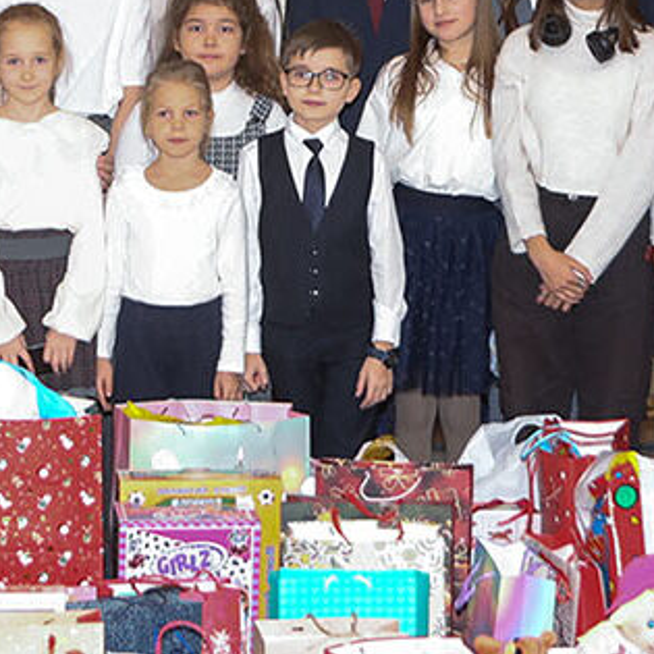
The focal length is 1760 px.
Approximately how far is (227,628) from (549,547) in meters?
0.56

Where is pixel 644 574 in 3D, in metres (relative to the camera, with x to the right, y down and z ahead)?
(0.41, 0.32, 2.29)

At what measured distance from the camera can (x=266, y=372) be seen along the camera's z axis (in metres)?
3.64

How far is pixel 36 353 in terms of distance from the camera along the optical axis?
142 inches

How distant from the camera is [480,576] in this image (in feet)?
8.27

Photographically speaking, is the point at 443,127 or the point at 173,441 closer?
the point at 173,441

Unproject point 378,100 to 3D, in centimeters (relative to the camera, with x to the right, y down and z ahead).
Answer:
(11, -49, 382)

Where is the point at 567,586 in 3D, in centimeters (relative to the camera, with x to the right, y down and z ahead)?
(34, 36, 249)

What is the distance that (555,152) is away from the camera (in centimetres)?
366

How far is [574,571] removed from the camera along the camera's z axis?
8.17ft

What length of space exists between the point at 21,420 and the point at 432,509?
0.61 m

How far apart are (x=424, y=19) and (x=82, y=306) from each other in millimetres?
963

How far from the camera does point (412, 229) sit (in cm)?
377

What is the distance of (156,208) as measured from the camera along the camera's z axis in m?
3.55

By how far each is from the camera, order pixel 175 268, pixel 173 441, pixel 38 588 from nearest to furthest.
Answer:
1. pixel 38 588
2. pixel 173 441
3. pixel 175 268

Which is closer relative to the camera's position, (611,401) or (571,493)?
(571,493)

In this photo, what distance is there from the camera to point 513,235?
12.0ft

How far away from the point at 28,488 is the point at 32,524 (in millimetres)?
49

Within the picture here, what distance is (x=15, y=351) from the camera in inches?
139

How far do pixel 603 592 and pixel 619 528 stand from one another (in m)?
0.09

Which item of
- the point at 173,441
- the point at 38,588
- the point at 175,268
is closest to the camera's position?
the point at 38,588

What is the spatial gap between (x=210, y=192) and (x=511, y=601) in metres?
1.36
